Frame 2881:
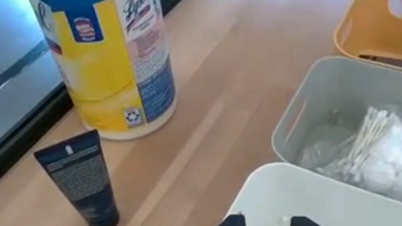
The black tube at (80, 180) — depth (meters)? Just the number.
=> 0.318
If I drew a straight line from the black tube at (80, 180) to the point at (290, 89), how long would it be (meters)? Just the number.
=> 0.262
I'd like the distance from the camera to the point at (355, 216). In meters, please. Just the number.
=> 0.285
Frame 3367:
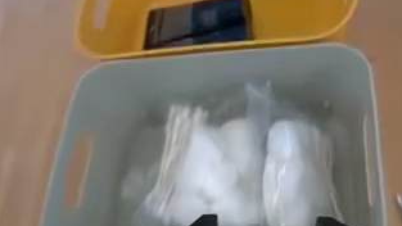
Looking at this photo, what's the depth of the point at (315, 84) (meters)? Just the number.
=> 0.286
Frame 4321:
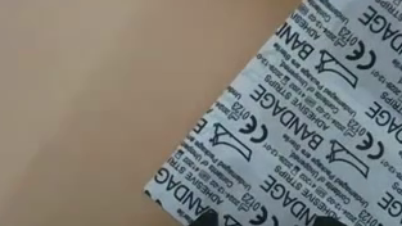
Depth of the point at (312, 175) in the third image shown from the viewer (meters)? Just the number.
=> 0.101
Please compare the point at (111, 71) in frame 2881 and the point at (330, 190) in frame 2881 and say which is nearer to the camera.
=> point at (330, 190) in frame 2881
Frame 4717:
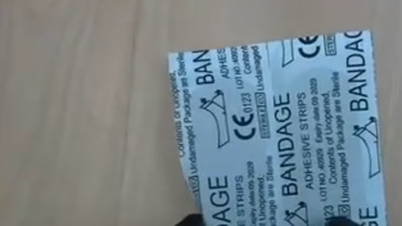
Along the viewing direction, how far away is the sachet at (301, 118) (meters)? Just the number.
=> 0.097
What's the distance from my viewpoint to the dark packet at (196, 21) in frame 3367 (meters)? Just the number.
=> 0.379
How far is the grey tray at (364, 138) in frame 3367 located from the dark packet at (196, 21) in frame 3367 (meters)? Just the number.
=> 0.193
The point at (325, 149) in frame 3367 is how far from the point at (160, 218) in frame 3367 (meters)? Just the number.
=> 0.118
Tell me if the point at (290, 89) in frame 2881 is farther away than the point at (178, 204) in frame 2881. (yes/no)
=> Yes.
